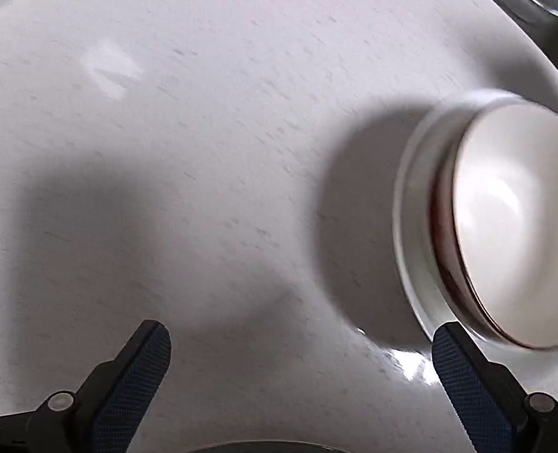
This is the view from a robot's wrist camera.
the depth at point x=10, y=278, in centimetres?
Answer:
18.5
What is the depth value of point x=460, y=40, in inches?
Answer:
9.7
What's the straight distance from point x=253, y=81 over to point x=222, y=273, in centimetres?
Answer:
12.2
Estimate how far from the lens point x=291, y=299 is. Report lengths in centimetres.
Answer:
19.9
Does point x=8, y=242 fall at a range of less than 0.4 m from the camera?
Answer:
yep
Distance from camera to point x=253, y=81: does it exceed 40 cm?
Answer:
nope
